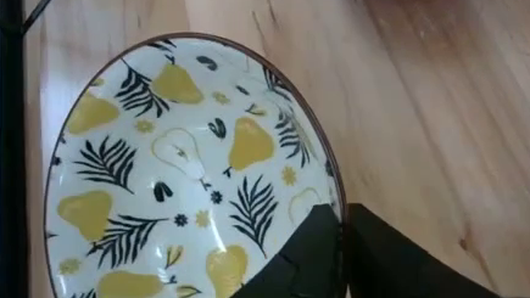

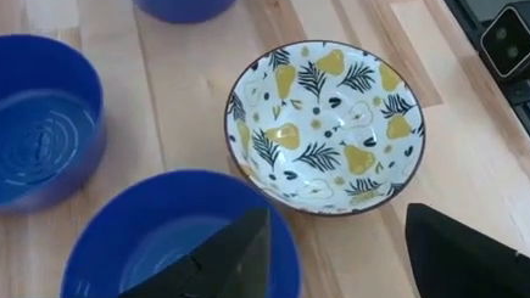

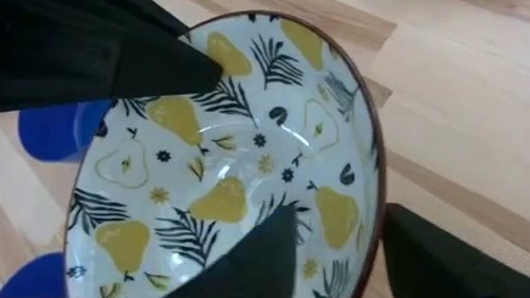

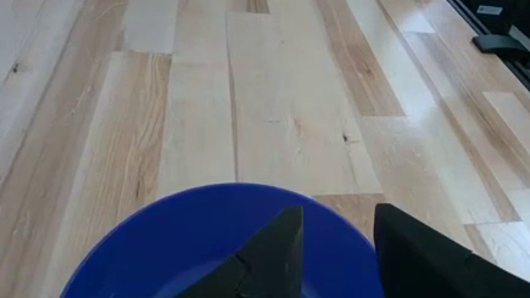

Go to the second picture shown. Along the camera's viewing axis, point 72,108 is 300 mm out.
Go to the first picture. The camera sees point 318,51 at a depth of 172 mm.
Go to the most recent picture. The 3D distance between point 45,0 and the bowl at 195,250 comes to 303 mm.
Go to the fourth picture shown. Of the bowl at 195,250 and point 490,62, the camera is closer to the bowl at 195,250.
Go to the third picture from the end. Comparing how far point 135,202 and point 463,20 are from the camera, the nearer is point 135,202.
